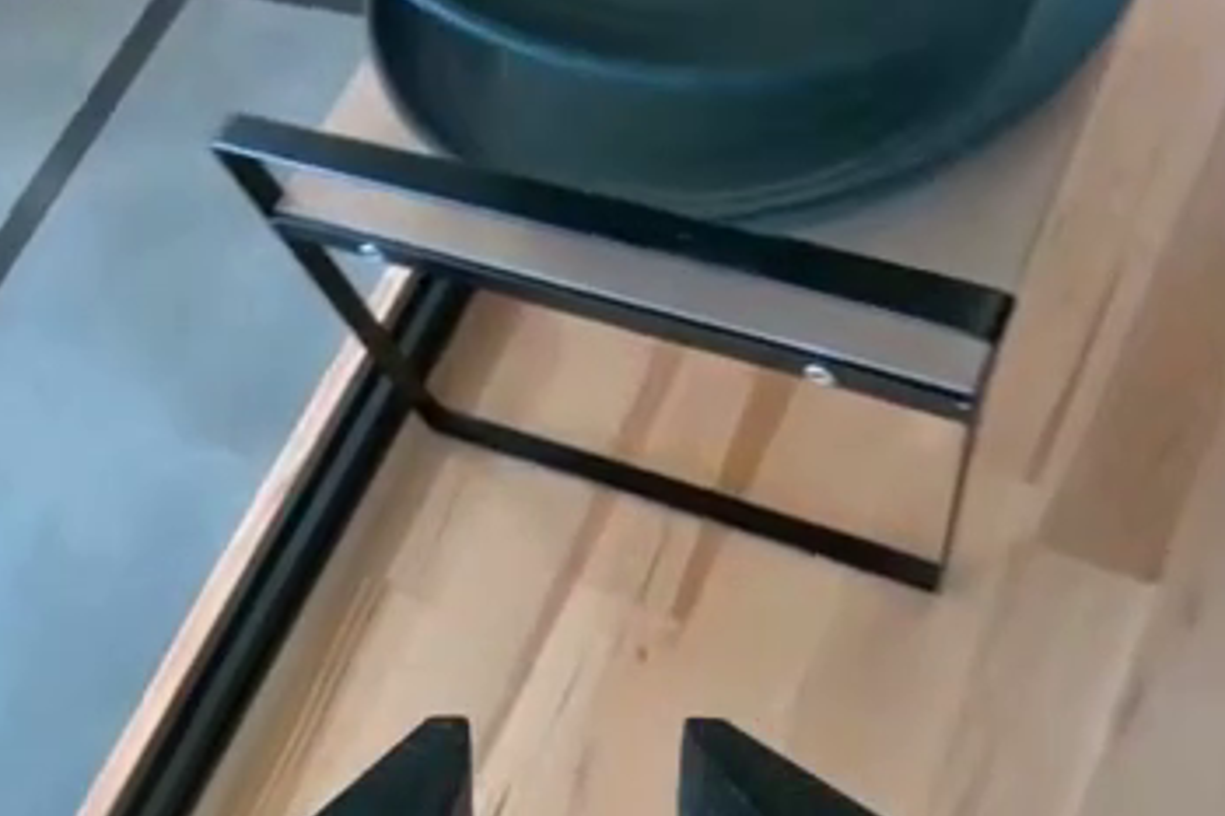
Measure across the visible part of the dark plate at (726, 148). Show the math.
Physical size ≈ 15.2 cm
Edges: (405, 112), (1079, 66)
Apparent size = √((1079 − 405)² + (112 − 66)²) = 676 px
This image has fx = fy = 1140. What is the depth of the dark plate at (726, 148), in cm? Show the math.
Distance from the camera = focal length × physical size ÷ apparent size = 1140 × 15.2 ÷ 676 = 25.6 cm
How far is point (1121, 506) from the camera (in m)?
0.375
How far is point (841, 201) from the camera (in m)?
0.258
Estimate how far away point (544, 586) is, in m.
0.422
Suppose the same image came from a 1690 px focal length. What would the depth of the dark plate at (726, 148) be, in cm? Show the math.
Distance from the camera = focal length × physical size ÷ apparent size = 1690 × 15.2 ÷ 676 = 38.0 cm
